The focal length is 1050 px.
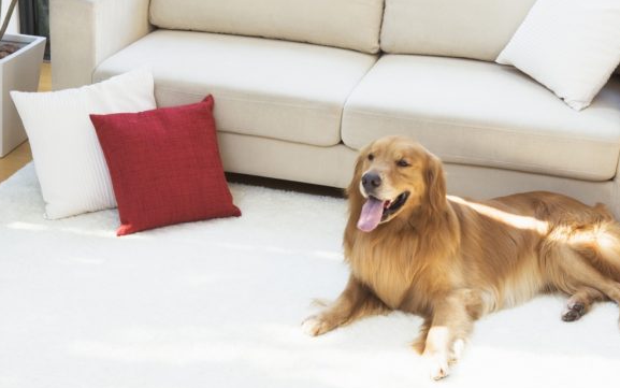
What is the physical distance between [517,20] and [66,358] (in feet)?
6.50

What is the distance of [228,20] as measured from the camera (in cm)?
389

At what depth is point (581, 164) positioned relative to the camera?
3.28m

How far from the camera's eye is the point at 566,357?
9.14 ft

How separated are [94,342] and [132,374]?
189 mm

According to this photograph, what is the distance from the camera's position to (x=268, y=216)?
137 inches

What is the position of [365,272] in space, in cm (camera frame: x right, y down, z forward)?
(16, 22, 291)

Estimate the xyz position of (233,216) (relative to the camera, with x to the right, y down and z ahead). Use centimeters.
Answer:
(-25, 7, 345)

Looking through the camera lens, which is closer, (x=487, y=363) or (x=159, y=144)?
(x=487, y=363)

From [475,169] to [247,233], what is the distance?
0.77m

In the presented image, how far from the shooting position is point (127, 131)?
333 centimetres

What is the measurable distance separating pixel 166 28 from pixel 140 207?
3.23ft

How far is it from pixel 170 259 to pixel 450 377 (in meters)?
0.97

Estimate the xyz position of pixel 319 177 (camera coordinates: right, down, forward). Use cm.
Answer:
(3, -5, 355)

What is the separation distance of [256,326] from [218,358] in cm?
19

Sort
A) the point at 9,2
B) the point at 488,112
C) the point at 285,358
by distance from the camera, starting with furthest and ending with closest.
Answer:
the point at 9,2, the point at 488,112, the point at 285,358

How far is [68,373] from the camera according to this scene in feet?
8.50

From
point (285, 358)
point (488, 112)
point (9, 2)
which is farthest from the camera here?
point (9, 2)

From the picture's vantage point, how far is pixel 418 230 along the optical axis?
2.87 m

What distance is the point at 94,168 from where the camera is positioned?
340cm

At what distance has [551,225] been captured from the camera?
309 centimetres

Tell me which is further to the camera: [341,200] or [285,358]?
[341,200]

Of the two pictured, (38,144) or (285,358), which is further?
(38,144)
